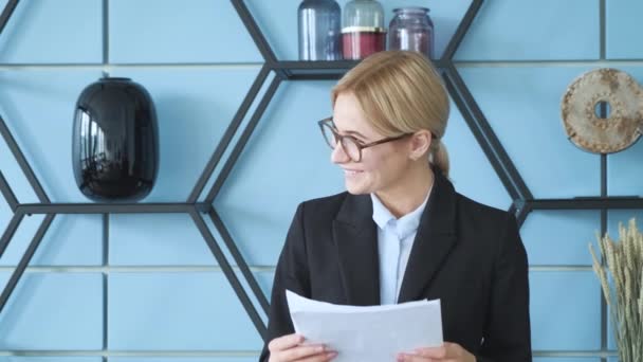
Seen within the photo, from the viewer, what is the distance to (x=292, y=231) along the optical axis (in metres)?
1.69

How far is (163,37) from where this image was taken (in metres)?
2.48

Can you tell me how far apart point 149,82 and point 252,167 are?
363 mm

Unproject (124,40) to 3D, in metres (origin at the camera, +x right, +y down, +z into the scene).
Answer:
(-0.54, -0.38, 2.48)

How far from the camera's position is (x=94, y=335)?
8.21ft

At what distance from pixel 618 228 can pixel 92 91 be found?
142 cm

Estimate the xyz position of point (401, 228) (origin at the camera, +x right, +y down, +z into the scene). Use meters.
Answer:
(0.14, 0.08, 1.64)

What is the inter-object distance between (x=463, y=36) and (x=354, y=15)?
295 millimetres

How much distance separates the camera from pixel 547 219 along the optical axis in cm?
243

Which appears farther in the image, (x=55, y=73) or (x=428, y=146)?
(x=55, y=73)

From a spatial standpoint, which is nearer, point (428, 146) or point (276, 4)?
point (428, 146)

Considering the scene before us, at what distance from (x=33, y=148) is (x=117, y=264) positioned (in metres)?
0.39

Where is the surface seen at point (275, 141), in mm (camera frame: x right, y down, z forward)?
(-124, -107, 2465)

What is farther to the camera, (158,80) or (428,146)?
(158,80)

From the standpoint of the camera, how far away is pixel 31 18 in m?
2.50

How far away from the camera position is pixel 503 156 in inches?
92.4

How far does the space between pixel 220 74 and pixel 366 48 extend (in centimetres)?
44

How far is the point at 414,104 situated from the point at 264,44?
90 cm

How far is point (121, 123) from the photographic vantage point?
7.47 ft

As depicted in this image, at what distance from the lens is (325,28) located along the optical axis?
232 centimetres

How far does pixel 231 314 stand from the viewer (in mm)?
2486
